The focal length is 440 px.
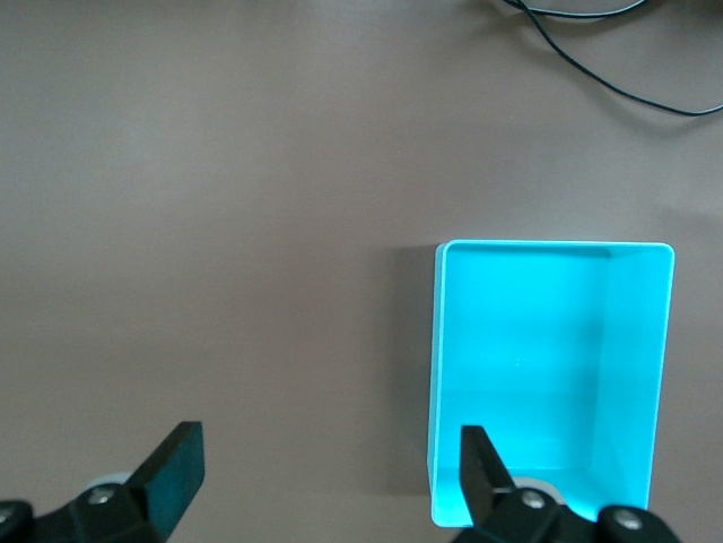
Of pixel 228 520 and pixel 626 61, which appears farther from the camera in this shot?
pixel 228 520

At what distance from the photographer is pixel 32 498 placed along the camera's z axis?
58.3 centimetres

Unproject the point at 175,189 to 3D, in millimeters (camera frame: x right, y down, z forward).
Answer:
(-231, -103, 534)

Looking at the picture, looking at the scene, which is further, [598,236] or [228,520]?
[228,520]

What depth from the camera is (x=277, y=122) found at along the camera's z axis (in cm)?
52.5

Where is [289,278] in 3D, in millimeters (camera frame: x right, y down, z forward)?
(-93, 7, 549)

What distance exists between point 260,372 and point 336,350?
102 mm

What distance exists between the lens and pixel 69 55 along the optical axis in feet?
1.688

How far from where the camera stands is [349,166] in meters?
0.532

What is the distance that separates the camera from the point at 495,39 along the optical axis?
515 mm

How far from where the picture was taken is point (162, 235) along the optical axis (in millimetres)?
541

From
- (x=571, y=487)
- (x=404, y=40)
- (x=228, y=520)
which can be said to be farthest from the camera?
(x=228, y=520)

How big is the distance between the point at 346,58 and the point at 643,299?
0.452 m

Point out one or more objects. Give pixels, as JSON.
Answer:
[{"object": "cable", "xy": [591, 75]}]

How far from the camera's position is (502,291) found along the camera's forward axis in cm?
55.0

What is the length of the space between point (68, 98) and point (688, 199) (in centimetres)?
76.9

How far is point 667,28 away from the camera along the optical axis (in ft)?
1.687

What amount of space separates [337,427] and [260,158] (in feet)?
1.165
